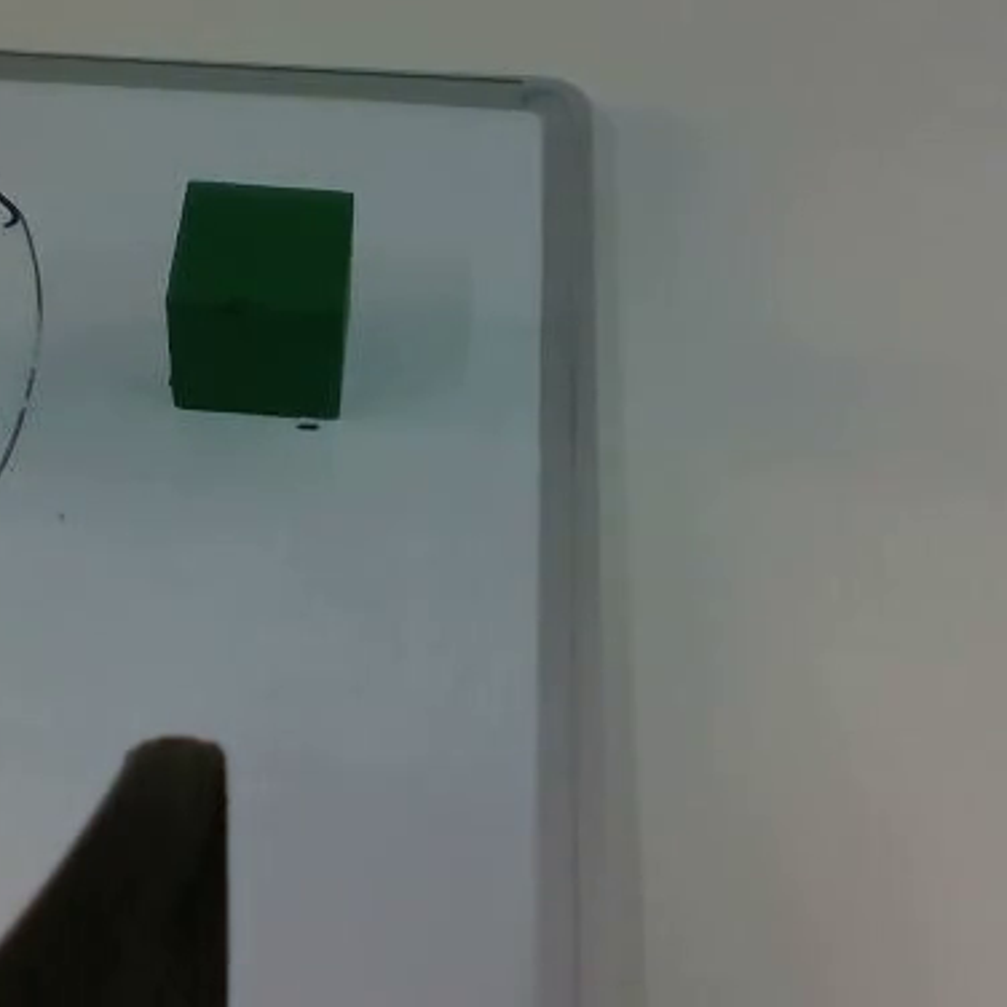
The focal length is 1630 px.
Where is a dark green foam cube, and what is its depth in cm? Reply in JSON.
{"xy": [261, 271], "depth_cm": 45.9}
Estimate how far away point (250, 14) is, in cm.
62.9
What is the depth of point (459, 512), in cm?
46.6
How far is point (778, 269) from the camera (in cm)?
53.4
